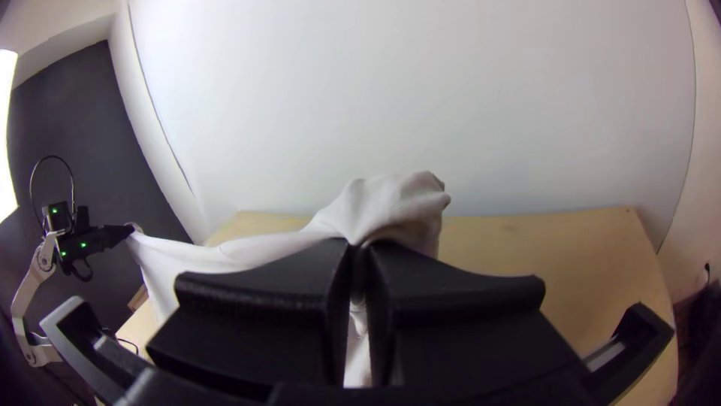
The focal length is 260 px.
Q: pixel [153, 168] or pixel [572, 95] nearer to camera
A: Pixel [572, 95]
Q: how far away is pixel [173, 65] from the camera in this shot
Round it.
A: Approx. 68 cm
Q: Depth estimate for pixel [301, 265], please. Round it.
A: Approx. 6 cm
